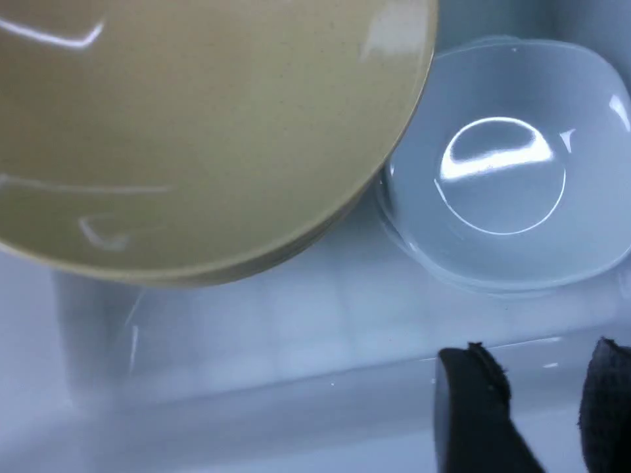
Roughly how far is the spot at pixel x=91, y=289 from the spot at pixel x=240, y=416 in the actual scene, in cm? Best guess: 12.2 centimetres.
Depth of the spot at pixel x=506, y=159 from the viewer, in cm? About 32.5 centimetres.
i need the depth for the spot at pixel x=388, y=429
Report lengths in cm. The camera is 35.9 centimetres from the spot at pixel x=388, y=429.
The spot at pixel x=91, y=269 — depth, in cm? 21.4 centimetres.
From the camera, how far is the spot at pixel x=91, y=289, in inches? The spot at pixel x=91, y=289 sits about 14.6 inches away.
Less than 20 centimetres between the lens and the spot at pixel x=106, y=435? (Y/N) N
